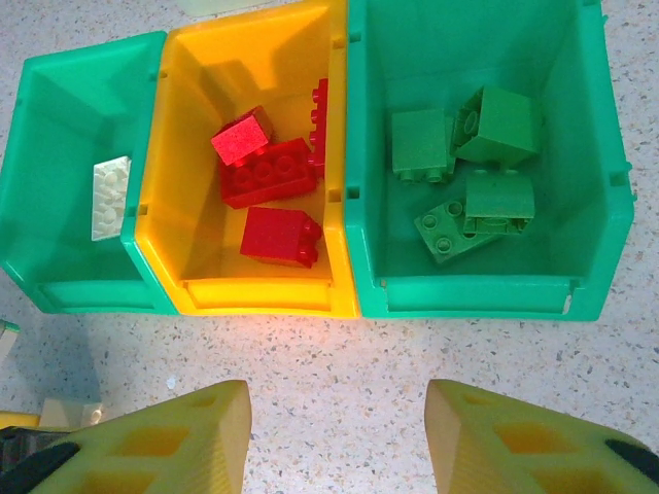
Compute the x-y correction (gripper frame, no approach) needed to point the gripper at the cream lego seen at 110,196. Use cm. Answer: 17.3 to the left and 2.7 down
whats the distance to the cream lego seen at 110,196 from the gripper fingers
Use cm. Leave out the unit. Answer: 28.7
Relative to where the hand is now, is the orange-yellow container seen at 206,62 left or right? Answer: left
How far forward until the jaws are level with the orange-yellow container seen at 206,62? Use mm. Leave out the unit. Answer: 229
